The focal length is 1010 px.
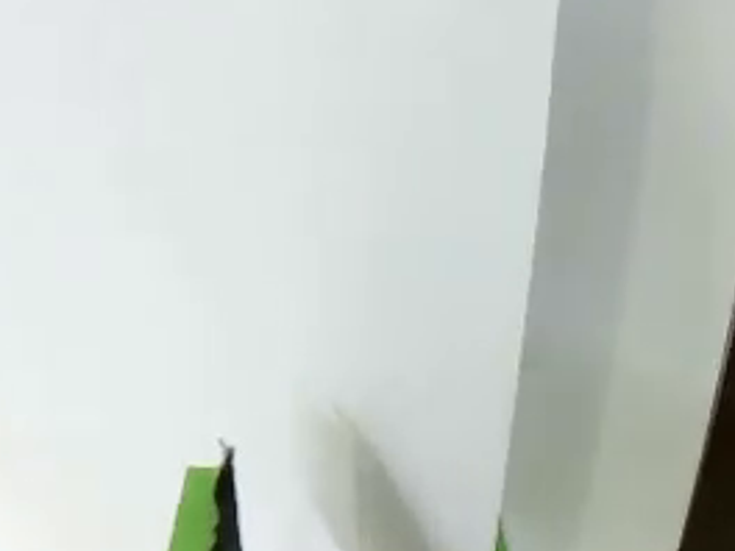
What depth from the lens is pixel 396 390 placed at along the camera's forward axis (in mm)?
173

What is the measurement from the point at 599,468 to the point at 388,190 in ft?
0.20

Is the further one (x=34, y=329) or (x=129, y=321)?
(x=34, y=329)

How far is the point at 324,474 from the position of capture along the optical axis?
19.0 centimetres

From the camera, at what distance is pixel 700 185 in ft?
0.48

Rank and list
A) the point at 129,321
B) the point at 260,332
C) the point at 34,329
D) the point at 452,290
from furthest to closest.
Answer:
the point at 34,329 > the point at 129,321 > the point at 260,332 > the point at 452,290

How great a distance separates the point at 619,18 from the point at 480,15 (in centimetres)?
2.1

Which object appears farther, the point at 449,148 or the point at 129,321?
the point at 129,321

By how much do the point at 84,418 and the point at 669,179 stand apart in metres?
0.17

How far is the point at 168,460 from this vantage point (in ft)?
0.76

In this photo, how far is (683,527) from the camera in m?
0.16

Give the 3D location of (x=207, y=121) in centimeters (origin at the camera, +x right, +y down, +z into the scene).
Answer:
(-3.1, -3.0, 19.0)

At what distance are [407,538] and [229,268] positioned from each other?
0.204 feet

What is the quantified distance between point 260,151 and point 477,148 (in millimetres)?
46

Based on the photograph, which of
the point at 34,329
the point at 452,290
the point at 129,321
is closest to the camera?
the point at 452,290

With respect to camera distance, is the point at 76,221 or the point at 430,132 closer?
the point at 430,132

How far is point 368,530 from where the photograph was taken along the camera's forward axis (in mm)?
187

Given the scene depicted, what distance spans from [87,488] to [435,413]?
134mm

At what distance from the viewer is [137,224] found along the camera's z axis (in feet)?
0.71

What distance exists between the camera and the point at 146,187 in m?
0.21

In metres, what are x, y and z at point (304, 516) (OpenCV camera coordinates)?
(-0.012, 0.048, 0.197)

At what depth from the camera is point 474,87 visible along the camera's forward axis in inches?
5.91

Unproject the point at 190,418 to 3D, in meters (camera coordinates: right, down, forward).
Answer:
(-0.039, 0.032, 0.219)
